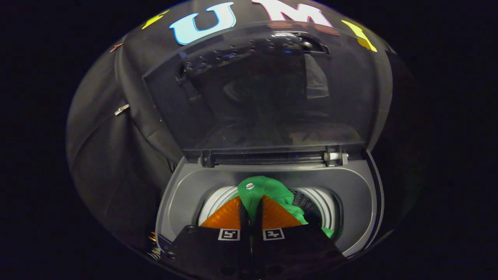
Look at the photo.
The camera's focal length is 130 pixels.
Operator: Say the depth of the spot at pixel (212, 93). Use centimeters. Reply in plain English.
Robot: Roughly 16.0 cm from the viewpoint.
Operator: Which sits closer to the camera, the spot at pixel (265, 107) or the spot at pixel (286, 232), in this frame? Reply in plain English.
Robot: The spot at pixel (286, 232), I think.
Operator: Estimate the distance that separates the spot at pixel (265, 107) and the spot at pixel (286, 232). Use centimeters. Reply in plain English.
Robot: That's roughly 15.9 cm.
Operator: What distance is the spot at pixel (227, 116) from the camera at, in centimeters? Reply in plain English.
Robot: Roughly 18.5 cm.
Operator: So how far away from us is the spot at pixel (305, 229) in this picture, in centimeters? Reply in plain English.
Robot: The camera is 6.3 cm from the spot at pixel (305, 229).
